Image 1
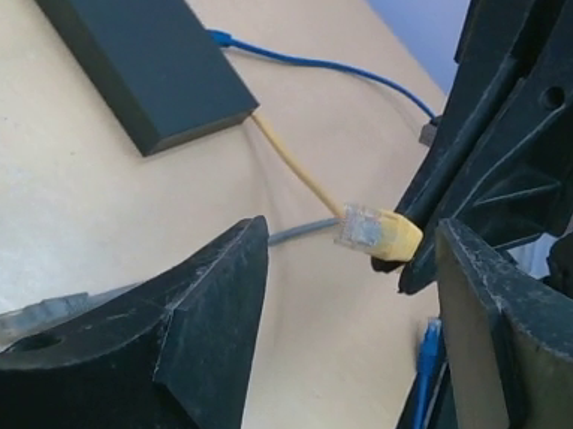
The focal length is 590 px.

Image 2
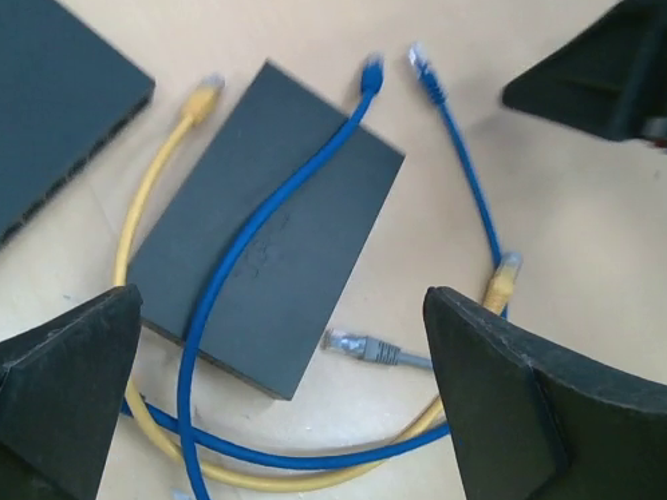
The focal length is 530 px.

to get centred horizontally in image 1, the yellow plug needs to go left.
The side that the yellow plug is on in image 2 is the left.
